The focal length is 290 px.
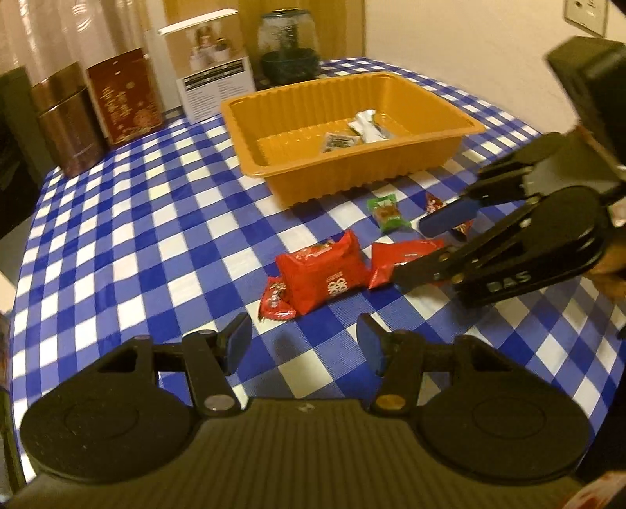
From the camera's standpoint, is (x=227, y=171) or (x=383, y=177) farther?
(x=227, y=171)

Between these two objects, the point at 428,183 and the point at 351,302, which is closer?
the point at 351,302

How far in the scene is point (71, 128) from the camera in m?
0.337

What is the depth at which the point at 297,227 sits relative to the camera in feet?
0.891

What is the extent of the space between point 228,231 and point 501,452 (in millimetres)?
268

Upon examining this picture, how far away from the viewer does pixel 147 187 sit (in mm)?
336

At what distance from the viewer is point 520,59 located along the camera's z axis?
1.118 feet

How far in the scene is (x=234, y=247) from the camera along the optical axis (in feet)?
0.848

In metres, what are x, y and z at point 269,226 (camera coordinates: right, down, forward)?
(-0.034, -0.020, 0.275)

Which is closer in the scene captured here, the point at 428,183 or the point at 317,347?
the point at 317,347

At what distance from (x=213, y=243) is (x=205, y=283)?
4.6 cm

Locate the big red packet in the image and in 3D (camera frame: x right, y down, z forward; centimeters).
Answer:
(321, 269), at (1.1, 1.5, 19.8)

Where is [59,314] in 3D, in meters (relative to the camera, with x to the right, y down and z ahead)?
(-0.247, 0.068, 0.211)

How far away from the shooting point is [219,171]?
34.5cm

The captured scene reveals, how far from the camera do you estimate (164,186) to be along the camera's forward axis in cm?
33.4

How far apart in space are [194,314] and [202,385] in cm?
16.1

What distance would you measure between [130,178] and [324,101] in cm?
30.0

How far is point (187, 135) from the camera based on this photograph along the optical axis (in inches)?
16.72
